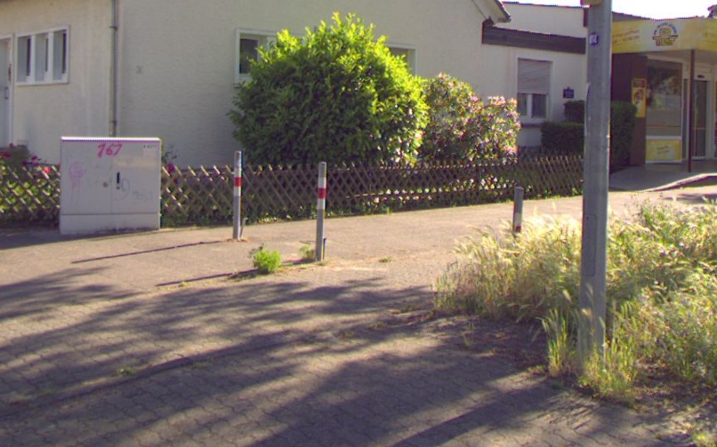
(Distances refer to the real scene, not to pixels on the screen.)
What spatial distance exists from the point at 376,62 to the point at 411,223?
3.00 m

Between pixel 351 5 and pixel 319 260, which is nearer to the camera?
pixel 319 260

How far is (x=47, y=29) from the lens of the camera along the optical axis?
14.8 meters

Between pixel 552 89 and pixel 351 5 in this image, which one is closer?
pixel 351 5

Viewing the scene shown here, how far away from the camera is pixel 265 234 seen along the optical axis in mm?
9939

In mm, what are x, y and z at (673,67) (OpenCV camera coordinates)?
(8108, -3931, 23394)

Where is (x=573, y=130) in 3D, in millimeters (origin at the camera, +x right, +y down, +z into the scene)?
(4433, -1886, 18778)

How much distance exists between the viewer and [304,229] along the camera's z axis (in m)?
10.3

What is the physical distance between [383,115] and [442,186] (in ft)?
5.58

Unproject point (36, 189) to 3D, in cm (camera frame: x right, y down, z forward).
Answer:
(-427, -41, 1140)

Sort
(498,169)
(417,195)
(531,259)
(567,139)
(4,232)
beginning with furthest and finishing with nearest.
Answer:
(567,139), (498,169), (417,195), (4,232), (531,259)

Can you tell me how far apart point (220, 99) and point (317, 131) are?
2.41 meters

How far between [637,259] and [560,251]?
68cm

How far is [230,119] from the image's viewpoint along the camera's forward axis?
14.2 meters

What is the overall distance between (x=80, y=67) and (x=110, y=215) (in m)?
4.82

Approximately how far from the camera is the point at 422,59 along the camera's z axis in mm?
17305

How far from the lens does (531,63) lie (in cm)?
1993

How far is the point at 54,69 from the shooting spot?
14.5 m

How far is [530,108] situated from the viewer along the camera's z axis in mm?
20132

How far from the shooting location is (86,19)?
44.3 ft

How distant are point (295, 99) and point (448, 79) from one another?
12.3 feet

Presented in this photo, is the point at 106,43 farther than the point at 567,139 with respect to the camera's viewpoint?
No

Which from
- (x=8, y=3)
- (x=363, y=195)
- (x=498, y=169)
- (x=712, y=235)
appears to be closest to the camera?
(x=712, y=235)
